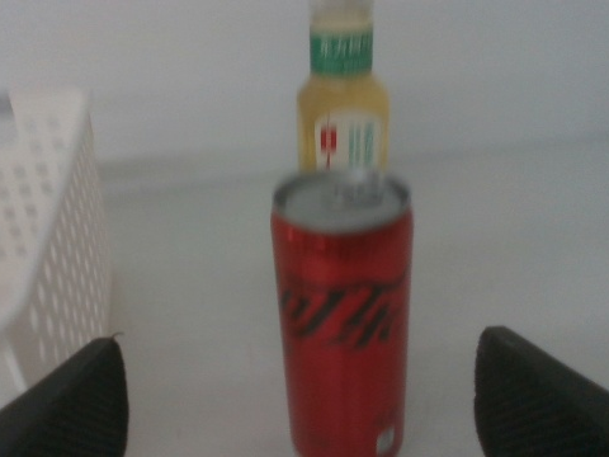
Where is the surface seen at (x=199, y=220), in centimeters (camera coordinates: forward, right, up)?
(51.7, -9.5, 0.7)

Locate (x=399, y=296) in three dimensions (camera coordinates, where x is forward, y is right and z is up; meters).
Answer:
(0.229, 0.037, -0.027)

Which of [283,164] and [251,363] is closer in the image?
[251,363]

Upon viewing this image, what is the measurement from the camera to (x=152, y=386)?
13.56 inches

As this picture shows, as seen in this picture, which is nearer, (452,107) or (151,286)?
(151,286)

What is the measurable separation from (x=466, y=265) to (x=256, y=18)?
0.281m

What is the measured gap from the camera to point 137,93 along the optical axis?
1.727ft

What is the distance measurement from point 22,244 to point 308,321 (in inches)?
11.28

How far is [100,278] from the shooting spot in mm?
366

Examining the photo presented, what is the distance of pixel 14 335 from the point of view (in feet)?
0.583

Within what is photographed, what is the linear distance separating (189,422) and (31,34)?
360 millimetres

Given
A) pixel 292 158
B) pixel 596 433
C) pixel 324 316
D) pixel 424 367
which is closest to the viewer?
pixel 596 433

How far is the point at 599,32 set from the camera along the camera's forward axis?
57.5cm

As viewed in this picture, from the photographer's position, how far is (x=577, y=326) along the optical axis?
0.373 meters

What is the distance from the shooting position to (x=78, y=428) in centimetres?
9.3

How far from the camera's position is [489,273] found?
428 mm
